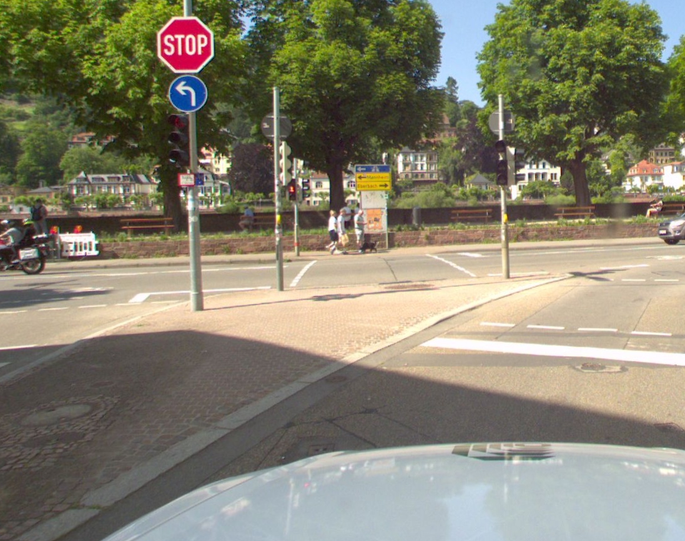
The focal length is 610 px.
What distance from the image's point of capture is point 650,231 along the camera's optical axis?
26.3 m

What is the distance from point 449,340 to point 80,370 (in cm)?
392

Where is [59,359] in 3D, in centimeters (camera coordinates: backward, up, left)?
(-790, -94, 300)

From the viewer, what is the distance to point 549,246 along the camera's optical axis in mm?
23603

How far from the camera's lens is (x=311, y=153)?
29916mm

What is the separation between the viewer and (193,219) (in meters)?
34.7

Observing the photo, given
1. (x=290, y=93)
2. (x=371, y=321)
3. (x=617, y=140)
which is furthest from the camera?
(x=617, y=140)

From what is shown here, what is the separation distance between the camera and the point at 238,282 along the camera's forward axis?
15909mm

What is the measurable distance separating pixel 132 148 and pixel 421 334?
2663 centimetres

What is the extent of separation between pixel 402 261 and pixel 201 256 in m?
9.88

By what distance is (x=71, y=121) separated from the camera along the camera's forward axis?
30057mm

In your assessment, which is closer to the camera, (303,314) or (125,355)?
(125,355)

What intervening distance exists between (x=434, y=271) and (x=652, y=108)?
23.1 metres

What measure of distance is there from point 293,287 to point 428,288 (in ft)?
11.9

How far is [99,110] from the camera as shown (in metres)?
29.8

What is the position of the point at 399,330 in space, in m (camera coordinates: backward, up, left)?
(-8.25, -0.79, -0.82)

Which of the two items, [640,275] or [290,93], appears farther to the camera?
[290,93]

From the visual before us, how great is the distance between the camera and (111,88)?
26.7 meters

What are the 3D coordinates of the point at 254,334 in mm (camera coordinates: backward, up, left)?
(-8274, -784, 1006)

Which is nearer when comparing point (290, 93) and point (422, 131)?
point (290, 93)

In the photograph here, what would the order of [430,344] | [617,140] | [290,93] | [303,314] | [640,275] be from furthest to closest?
[617,140] → [290,93] → [640,275] → [303,314] → [430,344]

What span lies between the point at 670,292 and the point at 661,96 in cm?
2653

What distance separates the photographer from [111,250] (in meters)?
26.5
